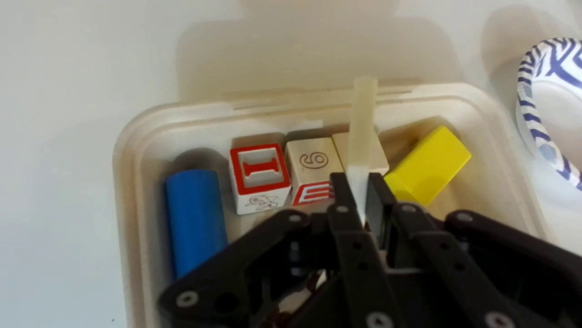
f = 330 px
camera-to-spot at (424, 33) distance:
30.8 cm
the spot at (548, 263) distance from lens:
9.7 cm
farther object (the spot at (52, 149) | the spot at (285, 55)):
The spot at (285, 55)
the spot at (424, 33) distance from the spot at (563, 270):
26.6 cm
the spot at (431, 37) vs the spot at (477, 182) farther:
The spot at (431, 37)
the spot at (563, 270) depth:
9.4 cm
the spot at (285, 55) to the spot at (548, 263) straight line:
21.8 cm
